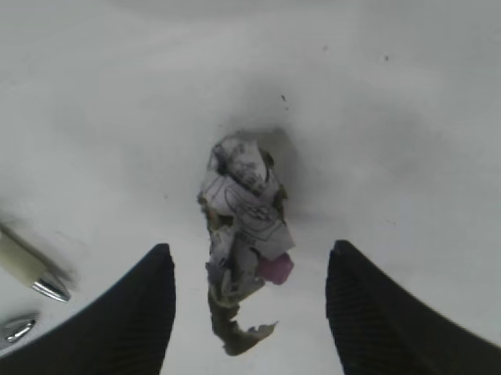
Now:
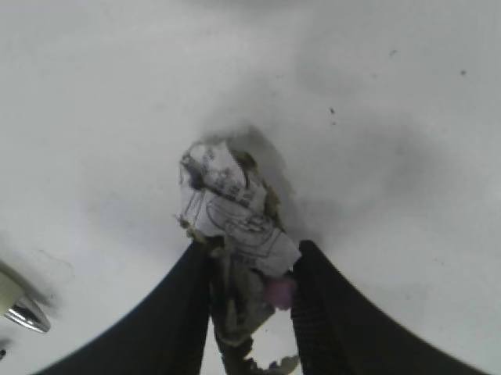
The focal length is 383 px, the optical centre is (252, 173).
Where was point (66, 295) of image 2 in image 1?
[83, 270]
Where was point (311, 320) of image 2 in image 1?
on the gripper
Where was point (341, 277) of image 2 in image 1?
on the gripper
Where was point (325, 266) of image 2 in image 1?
on the gripper
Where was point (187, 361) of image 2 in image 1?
on the gripper
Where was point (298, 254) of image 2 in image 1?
on the gripper
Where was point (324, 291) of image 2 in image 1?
on the gripper
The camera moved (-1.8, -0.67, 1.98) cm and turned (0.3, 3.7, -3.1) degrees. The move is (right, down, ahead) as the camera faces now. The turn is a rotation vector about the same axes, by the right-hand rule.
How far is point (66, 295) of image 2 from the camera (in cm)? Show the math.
Same point in image 1: (83, 270)
Lens distortion: small
With the camera's turn undone = (83, 270) rotated by (-0.3, -3.7, 3.1) degrees = (47, 265)
Disparity in y = 265 - 295 = -30 px
Pixels from centre = 265 - 173 = 92 px
Depth = (focal length * move down - pixels from centre * move ahead) / disparity = (383 * (-0.67) - 92 * 1.98) / (-30) = (-256.61 - 182.16) / (-30) = -438.77 / (-30) = 14.6 cm
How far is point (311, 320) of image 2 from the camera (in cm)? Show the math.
Same point in image 1: it moves with the camera, so can't triangulate
Estimated depth: about 9.2 cm
